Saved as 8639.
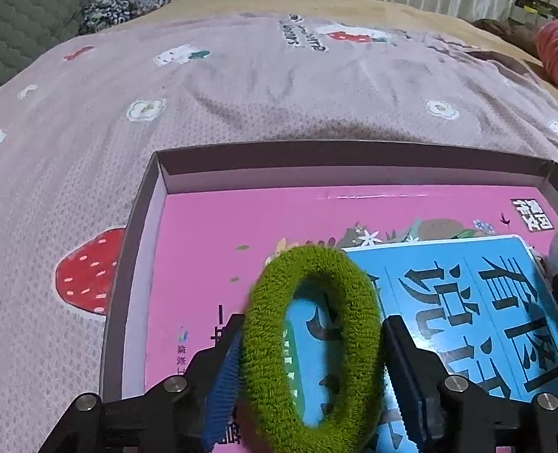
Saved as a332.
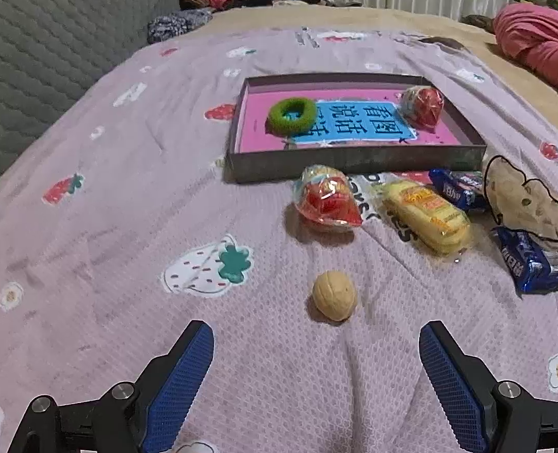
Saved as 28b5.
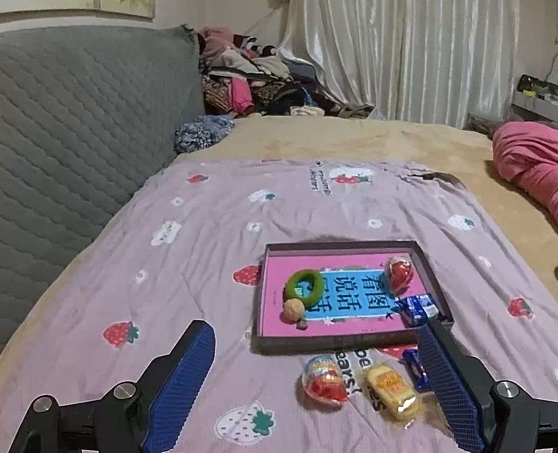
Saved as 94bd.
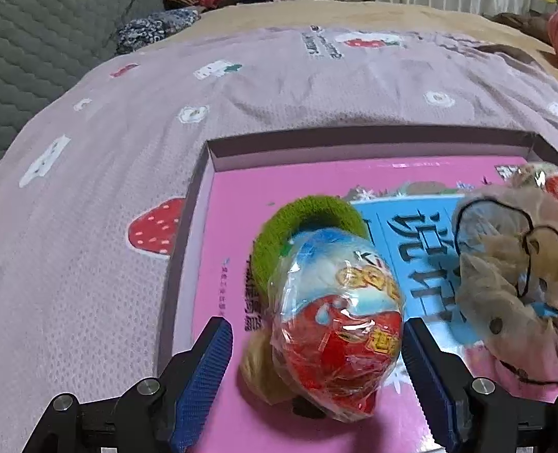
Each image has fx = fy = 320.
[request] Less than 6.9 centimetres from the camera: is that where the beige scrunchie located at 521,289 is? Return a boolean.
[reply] False
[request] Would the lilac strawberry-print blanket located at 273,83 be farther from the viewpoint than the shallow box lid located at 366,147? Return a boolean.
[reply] True
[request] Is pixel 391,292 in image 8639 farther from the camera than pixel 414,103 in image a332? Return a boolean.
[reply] False
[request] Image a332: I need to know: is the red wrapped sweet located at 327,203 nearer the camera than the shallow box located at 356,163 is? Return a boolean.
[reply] True
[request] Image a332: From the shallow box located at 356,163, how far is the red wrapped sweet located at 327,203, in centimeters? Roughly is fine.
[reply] ~11 centimetres
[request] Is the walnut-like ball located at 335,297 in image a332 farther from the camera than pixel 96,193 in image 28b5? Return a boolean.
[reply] False
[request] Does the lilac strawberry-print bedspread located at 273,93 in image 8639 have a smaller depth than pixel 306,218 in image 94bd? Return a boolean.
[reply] False
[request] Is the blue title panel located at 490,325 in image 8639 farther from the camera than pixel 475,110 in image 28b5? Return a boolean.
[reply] False
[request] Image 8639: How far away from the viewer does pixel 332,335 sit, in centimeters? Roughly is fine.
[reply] ~13 centimetres
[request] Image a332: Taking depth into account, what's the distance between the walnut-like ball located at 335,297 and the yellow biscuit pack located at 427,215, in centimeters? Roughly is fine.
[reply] ~11 centimetres
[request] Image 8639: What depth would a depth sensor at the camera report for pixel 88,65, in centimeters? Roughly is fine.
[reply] ~35 centimetres
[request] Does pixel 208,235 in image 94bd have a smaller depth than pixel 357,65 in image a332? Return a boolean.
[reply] True
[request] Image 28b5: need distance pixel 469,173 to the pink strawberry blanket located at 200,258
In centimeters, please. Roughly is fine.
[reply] ~94 centimetres
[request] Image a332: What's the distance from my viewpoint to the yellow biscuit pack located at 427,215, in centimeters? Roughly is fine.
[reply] ~24 centimetres
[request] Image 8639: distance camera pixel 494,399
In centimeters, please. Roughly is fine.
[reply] ~6 centimetres
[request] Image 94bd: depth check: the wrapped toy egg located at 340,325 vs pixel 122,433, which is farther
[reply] The wrapped toy egg located at 340,325
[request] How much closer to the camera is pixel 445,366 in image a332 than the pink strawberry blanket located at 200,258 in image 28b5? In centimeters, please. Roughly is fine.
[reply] 55 centimetres
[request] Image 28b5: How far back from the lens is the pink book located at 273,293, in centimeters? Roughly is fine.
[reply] ~55 centimetres
